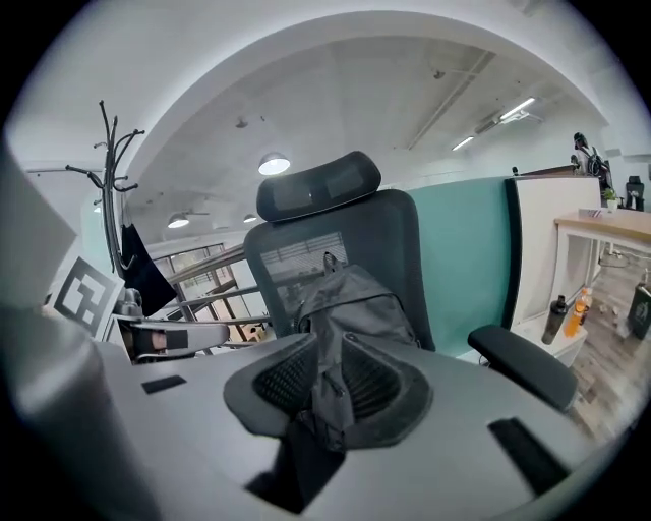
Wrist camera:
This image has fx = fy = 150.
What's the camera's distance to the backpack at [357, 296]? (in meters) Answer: About 0.296 meters.
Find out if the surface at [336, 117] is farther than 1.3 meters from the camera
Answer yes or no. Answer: Yes.
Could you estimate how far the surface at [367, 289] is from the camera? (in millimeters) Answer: About 292 millimeters.
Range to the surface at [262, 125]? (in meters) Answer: About 2.335 meters.
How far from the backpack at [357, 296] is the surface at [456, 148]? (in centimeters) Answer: About 706.3 centimeters.
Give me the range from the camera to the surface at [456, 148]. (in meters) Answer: About 3.890 meters.
